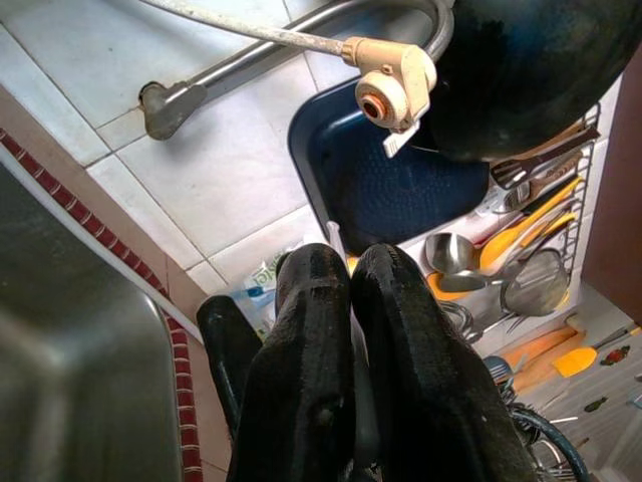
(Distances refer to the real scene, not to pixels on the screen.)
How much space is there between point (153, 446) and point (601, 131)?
78.9 cm

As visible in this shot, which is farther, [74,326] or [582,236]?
[582,236]

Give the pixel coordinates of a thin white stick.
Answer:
(331, 238)

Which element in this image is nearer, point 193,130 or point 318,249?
point 318,249

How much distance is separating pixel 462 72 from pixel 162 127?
28.4 cm

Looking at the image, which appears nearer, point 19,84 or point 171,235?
point 19,84

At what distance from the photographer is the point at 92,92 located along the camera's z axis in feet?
1.282

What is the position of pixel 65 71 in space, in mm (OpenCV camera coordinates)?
(-241, -159, 372)

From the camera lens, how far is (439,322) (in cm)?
6.9

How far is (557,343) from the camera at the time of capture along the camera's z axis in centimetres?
107.6

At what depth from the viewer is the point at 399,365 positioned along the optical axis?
63 millimetres

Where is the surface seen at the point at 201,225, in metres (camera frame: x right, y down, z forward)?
(-0.162, -0.023, 0.528)

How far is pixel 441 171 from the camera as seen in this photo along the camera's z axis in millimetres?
553

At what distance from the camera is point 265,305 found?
1.708 feet

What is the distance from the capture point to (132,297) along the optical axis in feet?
1.432

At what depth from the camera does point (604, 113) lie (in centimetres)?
65.6

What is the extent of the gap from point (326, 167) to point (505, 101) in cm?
21.0

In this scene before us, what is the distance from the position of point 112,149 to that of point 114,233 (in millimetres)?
90
